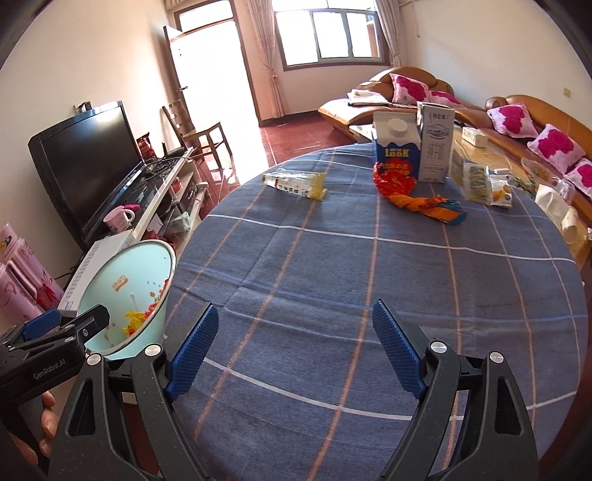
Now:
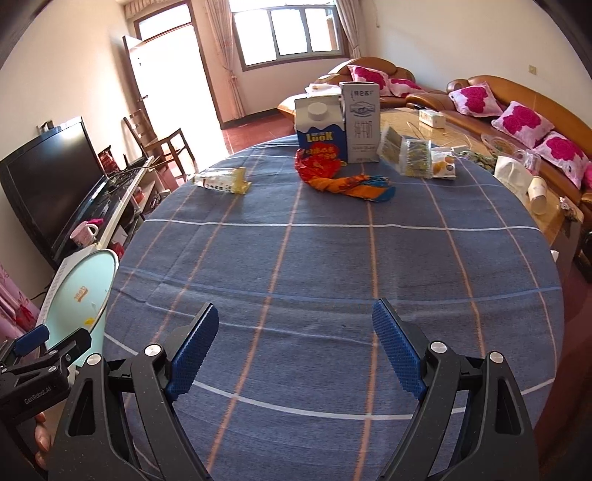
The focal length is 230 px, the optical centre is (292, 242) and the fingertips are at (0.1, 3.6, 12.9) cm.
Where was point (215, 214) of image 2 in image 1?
[293, 218]
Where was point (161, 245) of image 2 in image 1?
[233, 244]
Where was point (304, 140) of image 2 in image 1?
[382, 154]
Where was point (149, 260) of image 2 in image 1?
[221, 260]
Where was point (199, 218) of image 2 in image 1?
[275, 221]
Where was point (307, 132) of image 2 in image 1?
[386, 147]
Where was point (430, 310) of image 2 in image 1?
[497, 327]
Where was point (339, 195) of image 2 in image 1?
[417, 214]
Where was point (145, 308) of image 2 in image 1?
[224, 313]
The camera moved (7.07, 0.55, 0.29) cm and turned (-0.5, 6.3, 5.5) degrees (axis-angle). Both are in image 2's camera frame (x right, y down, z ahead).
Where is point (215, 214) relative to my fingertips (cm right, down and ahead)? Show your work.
Same point in image 1: (293, 218)
Lens distortion: too large to triangulate
Estimated depth ≈ 29.9 cm
Right of the camera ≈ -10.6 cm
Down from the camera ≈ -3.9 cm
Offset = (right, down, depth) − fingertips = (-10.6, -3.9, 29.9) − (0.1, 3.6, 12.9) = (-10.7, -7.5, 17.0) cm
Between the fingers? no
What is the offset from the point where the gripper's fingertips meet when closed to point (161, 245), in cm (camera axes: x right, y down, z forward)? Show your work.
Same point in image 1: (233, 244)
Lens distortion: too large to triangulate
Estimated depth ≈ 26.6 cm
Right of the camera ≈ -17.3 cm
Down from the camera ≈ 0.3 cm
Offset = (right, down, depth) − fingertips = (-17.3, 0.3, 26.6) − (0.1, 3.6, 12.9) = (-17.4, -3.3, 13.7) cm
Between the fingers? no
